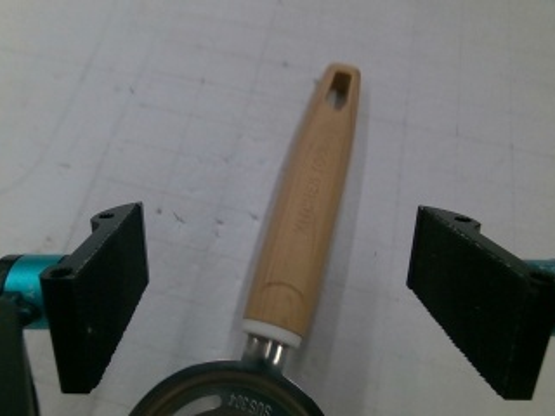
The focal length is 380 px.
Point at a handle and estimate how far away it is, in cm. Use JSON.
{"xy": [311, 200], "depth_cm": 13.6}
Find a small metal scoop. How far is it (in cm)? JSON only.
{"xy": [224, 397], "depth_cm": 12.0}
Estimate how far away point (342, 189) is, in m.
0.145
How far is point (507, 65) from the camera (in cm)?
18.3
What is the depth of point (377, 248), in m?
0.150
